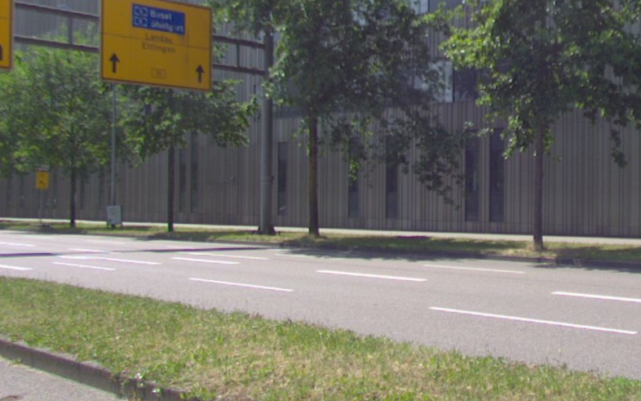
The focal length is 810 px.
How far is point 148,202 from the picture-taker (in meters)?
53.6

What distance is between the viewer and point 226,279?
1591 cm

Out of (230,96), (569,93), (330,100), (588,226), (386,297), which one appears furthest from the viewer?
(230,96)

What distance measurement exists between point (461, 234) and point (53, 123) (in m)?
22.0

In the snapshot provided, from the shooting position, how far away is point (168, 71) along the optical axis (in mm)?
29577

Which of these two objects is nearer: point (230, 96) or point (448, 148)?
point (448, 148)

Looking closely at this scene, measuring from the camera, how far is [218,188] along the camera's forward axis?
156ft

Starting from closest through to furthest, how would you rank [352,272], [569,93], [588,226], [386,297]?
[386,297] → [352,272] → [569,93] → [588,226]

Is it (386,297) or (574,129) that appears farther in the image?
(574,129)

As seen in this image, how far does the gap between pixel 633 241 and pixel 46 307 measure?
21715mm

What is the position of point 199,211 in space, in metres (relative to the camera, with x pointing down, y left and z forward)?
(0.63, 6.66, 48.98)

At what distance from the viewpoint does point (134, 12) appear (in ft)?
94.6

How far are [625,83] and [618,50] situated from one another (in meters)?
2.46

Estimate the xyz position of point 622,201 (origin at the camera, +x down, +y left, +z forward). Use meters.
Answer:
(0.06, -10.53, 27.15)

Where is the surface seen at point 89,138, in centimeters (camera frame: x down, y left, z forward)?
(-300, 1099, 4299)

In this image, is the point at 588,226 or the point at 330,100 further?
the point at 330,100

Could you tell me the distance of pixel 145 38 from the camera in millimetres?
29093

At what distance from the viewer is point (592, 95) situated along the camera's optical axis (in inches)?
767

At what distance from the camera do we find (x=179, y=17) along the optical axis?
29853 mm

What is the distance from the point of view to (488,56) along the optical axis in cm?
2144

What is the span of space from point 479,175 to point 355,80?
24.4ft

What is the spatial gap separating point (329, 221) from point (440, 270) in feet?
70.9

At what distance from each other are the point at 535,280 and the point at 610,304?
4.47 metres
